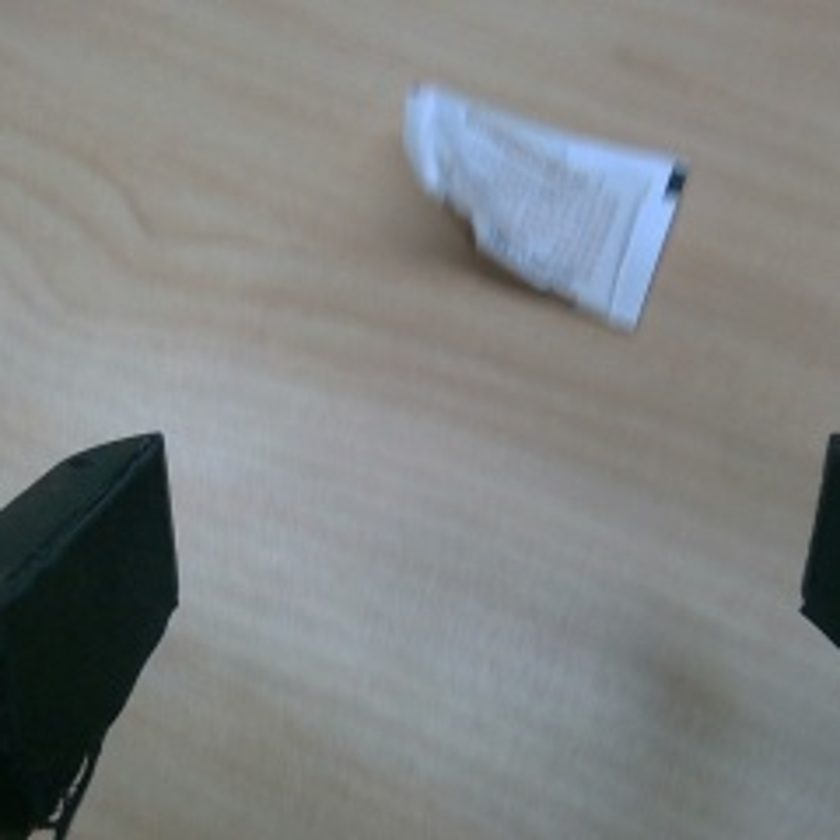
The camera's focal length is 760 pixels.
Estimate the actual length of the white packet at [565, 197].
55mm

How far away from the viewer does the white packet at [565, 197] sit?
168mm

